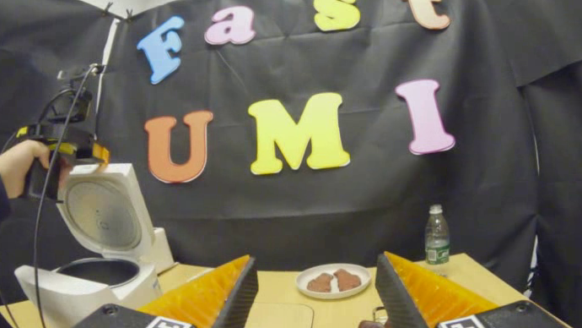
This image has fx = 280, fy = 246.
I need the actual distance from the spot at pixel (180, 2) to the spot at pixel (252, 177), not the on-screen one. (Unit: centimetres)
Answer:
Measured point to point, the spot at pixel (180, 2) and the spot at pixel (252, 177) are 104.7 cm apart.
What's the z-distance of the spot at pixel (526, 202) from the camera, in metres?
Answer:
Along the camera's viewing axis, the spot at pixel (526, 202) is 0.702 m out.
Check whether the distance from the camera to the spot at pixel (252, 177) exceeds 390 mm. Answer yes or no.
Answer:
yes
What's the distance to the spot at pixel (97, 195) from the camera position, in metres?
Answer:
Seen from the camera, the spot at pixel (97, 195) lies at a depth of 0.470 m.
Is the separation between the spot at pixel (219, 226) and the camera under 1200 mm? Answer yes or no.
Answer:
yes
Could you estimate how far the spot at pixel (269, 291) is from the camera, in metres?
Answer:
The camera sees the spot at pixel (269, 291) at a depth of 0.649 m.
